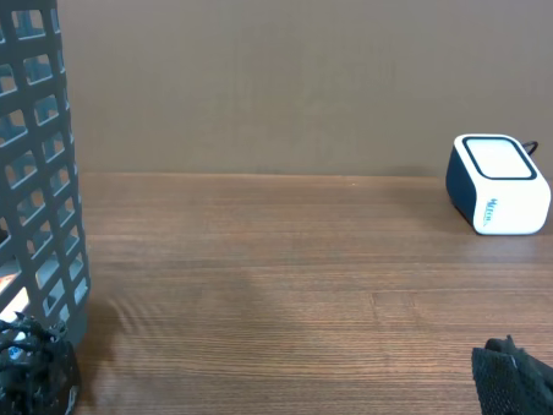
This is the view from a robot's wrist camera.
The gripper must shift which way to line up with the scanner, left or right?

Right.

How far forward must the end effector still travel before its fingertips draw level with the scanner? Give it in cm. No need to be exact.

36 cm.

